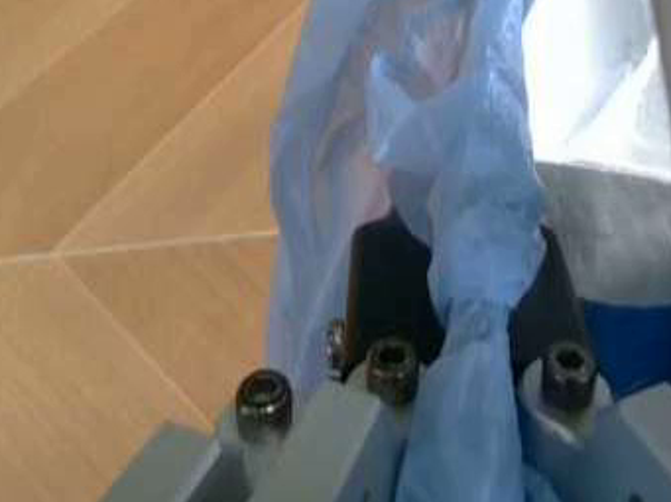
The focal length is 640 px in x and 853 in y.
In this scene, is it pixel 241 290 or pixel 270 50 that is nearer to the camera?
pixel 241 290

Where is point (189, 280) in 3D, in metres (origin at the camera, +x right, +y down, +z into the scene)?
(-0.117, 0.017, 0.533)

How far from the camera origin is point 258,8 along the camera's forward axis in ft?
2.219

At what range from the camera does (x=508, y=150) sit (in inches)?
4.28

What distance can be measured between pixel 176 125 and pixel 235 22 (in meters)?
0.118

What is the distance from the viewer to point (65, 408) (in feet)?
1.596

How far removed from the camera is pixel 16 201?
565 mm

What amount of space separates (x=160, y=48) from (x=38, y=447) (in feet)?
1.022

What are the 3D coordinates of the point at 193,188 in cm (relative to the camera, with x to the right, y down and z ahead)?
(-12.4, -4.2, 57.4)

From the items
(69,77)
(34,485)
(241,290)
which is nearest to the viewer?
(34,485)

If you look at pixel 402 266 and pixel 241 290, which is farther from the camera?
pixel 241 290

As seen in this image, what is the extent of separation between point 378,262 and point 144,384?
41.4 centimetres

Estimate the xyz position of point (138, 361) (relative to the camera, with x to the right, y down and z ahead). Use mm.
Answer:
(-148, 62, 503)

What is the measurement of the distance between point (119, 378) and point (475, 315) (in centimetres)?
44.1

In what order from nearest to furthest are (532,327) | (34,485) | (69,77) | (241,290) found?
(532,327), (34,485), (241,290), (69,77)

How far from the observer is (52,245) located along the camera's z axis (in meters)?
0.547

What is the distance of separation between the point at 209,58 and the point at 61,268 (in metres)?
0.210

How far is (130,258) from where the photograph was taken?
541 millimetres

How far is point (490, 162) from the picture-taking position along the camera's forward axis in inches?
4.27

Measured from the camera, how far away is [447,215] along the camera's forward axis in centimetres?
10.9

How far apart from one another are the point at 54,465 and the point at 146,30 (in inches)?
13.34

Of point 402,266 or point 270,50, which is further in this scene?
point 270,50

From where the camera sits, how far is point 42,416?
0.484 meters
